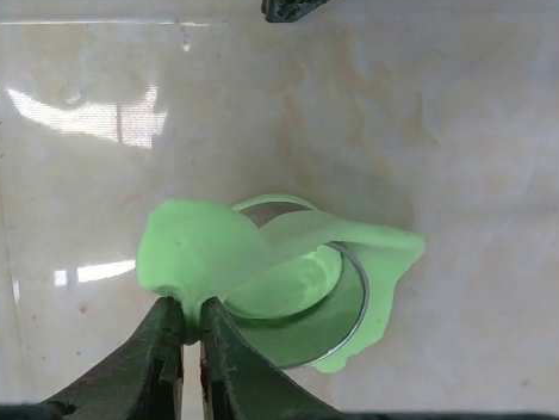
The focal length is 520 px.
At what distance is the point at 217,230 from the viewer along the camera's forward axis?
5.56 inches

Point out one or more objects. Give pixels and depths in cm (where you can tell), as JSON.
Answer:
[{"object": "metal ring cutter", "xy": [351, 304]}, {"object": "dough", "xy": [222, 251], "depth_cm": 14.2}]

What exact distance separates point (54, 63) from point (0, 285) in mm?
114

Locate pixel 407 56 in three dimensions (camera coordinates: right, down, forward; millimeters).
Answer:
(55, -67, 241)

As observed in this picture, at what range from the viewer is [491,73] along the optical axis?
0.248 meters

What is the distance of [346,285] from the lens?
25.9 cm

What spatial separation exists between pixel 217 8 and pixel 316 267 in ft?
0.410

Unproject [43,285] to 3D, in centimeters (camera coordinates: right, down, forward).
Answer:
(-11.9, 3.8, 24.5)

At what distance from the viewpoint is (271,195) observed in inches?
9.72

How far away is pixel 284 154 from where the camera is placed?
9.63 inches

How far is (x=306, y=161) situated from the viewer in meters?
0.247

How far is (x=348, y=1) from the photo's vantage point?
23.1 cm

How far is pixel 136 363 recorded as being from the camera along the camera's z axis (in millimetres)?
90

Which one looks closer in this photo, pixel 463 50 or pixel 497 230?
pixel 463 50

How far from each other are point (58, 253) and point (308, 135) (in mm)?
133

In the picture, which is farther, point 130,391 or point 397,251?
point 397,251

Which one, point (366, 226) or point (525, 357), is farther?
point (525, 357)

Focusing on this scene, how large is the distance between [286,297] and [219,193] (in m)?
0.060
